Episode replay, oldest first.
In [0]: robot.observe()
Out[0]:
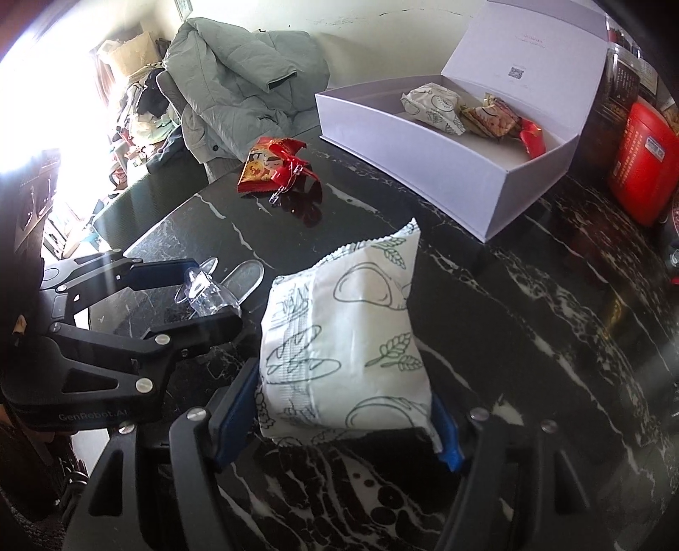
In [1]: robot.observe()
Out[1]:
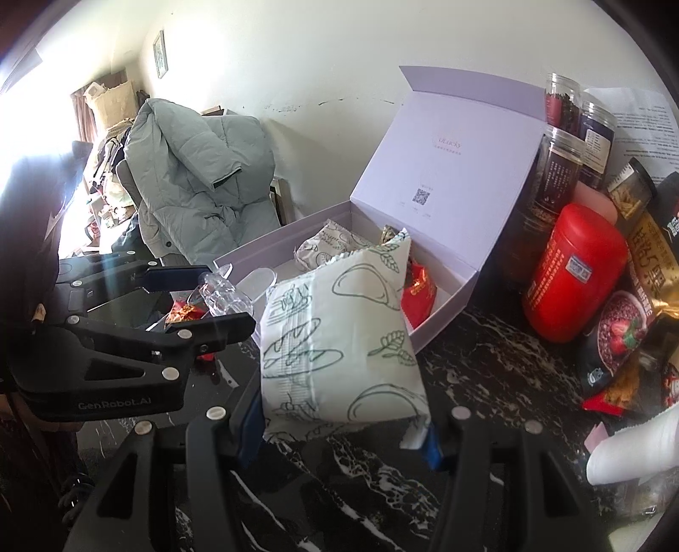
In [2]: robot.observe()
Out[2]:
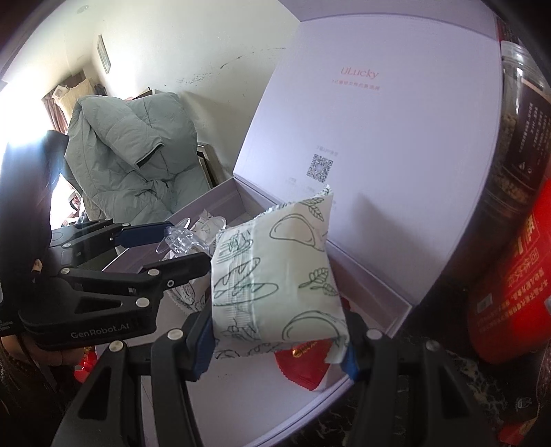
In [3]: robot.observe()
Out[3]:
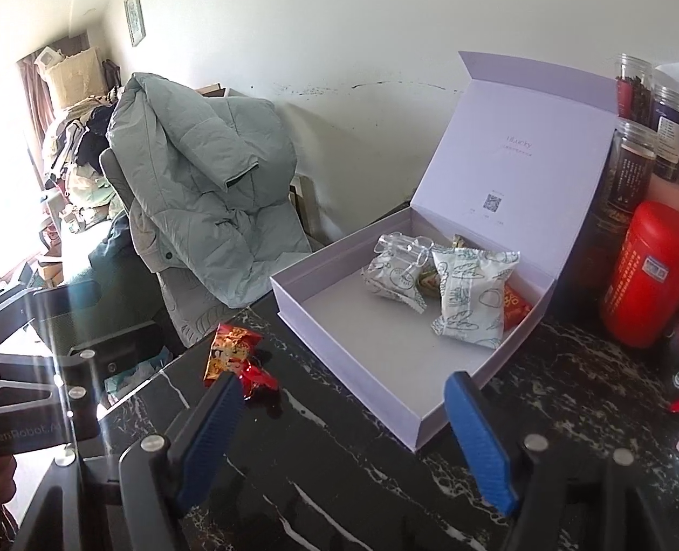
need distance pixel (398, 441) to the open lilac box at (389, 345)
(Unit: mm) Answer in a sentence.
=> A straight line from pixel (398, 441) to the open lilac box at (389, 345) would be 106mm long.
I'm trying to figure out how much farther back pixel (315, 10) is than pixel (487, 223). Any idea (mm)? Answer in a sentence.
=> The front-to-back separation from pixel (487, 223) back to pixel (315, 10) is 227mm.
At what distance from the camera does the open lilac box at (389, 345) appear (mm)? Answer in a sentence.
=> The image puts the open lilac box at (389, 345) at a depth of 334mm.
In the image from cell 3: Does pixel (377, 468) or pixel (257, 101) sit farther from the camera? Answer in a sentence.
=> Checking pixel (377, 468) against pixel (257, 101), the farther from the camera turns out to be pixel (257, 101).
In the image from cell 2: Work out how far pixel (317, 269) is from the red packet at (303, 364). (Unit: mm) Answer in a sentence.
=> The vector from pixel (317, 269) to the red packet at (303, 364) has a length of 83mm.
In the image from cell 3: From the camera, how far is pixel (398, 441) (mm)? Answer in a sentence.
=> The camera sees pixel (398, 441) at a depth of 255mm.
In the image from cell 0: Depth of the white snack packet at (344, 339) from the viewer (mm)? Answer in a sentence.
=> The white snack packet at (344, 339) appears at a camera distance of 87mm.
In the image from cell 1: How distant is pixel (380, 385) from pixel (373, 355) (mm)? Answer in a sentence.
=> The straight-line distance between pixel (373, 355) and pixel (380, 385) is 10mm.
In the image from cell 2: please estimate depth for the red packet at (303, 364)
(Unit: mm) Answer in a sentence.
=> Along the camera's viewing axis, the red packet at (303, 364) is 126mm out.
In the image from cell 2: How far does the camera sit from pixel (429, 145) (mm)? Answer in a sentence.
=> Measured from the camera, pixel (429, 145) is 93mm away.
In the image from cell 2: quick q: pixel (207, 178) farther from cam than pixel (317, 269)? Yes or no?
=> yes
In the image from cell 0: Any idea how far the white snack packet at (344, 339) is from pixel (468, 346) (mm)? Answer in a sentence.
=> In the real scene, the white snack packet at (344, 339) and pixel (468, 346) are separated by 80mm, point to point.
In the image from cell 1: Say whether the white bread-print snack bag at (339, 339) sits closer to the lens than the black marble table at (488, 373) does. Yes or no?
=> yes
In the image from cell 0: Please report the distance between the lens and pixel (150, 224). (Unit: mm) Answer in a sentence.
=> Pixel (150, 224) is at a depth of 768mm.
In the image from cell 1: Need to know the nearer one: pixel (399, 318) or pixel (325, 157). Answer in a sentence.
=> Out of pixel (399, 318) and pixel (325, 157), closest to the camera is pixel (399, 318).
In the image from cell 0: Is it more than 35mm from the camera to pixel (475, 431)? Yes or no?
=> yes
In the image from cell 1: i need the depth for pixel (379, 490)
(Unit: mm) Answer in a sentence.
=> Measured from the camera, pixel (379, 490) is 170mm away.
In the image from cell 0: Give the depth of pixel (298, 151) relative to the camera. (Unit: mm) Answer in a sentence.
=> The camera is separated from pixel (298, 151) by 236mm.
